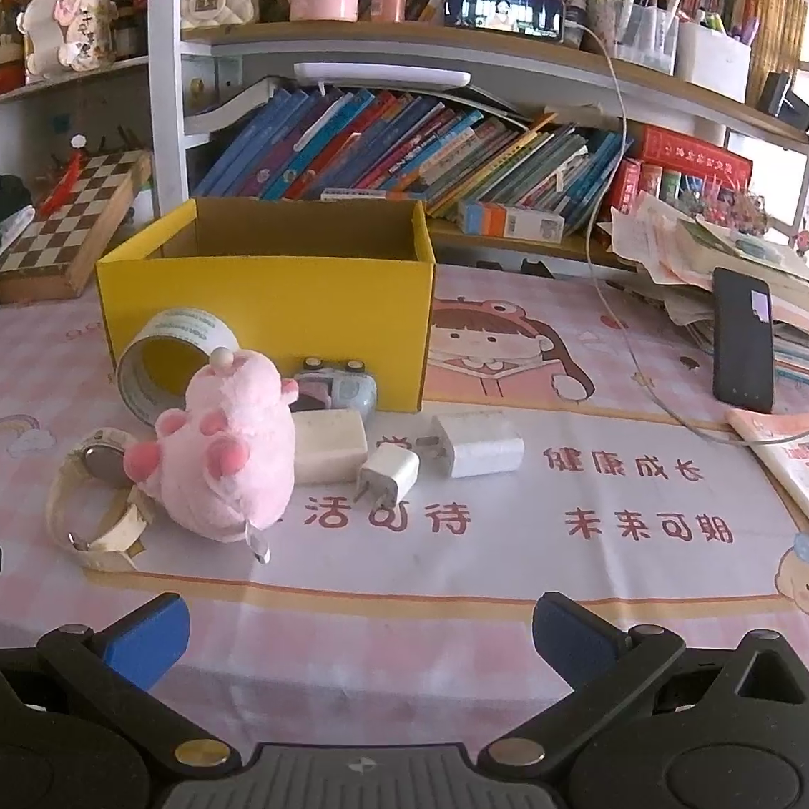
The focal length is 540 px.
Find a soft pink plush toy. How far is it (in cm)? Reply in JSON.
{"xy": [219, 463], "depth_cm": 24.7}
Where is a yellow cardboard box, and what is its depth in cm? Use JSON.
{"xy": [302, 280], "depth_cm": 33.2}
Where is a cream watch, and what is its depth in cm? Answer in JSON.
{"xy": [96, 457], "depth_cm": 30.2}
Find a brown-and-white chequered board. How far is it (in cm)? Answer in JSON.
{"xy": [48, 247], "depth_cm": 55.8}
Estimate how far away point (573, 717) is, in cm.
6.5
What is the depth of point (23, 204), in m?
0.64
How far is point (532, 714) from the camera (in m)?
0.23
